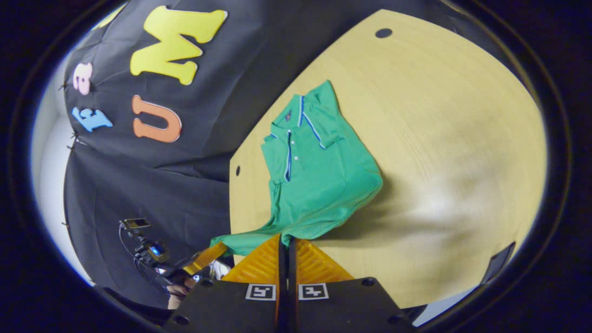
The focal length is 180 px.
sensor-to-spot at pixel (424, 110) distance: 20.8 centimeters
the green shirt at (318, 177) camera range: 37.5 centimeters
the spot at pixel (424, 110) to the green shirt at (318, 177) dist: 26.3 centimeters
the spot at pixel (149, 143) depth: 69.1 centimeters
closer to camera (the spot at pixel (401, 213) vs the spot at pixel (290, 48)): the spot at pixel (401, 213)
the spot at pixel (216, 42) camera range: 36.3 centimeters
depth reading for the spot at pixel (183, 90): 49.5 centimeters
